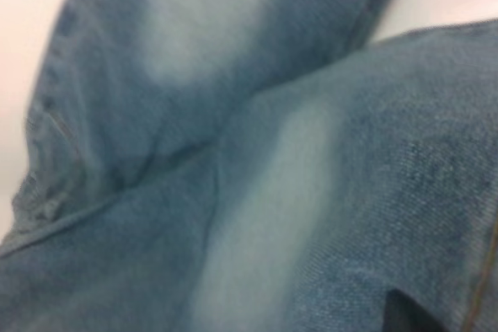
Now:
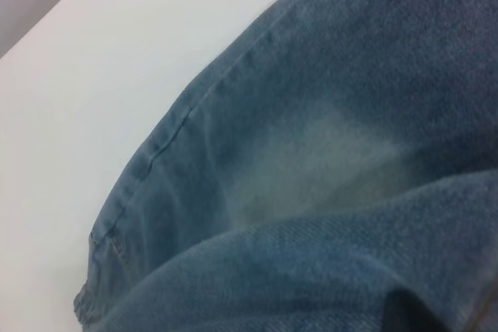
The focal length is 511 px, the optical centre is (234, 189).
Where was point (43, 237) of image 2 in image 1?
out of view
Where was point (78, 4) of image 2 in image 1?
out of view
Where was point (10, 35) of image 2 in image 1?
out of view
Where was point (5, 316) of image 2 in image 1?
out of view
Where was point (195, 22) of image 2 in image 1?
out of view
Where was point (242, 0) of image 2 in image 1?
out of view
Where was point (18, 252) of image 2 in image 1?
out of view
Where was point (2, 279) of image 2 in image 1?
out of view
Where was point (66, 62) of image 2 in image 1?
out of view
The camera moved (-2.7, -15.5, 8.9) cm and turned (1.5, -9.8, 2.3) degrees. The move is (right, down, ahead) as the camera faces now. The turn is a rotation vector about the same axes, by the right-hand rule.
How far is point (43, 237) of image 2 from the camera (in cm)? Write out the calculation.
Match in image 1: out of view, so can't triangulate
Depth by eye ≈ 59.4 cm
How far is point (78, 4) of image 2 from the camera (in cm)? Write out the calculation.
Match in image 1: out of view, so can't triangulate
Depth by eye ≈ 46.8 cm
